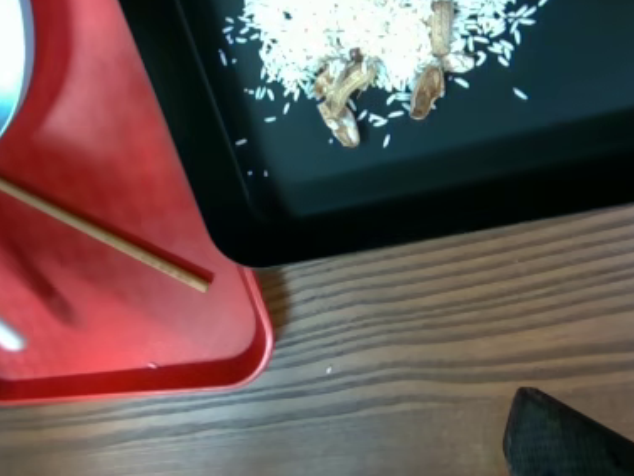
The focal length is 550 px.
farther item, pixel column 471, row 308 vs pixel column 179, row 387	pixel column 179, row 387
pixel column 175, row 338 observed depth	14.3 inches
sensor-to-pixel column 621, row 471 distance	2.9 inches
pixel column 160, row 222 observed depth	12.9 inches
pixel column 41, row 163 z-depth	12.9 inches
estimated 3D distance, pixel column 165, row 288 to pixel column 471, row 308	7.3 inches
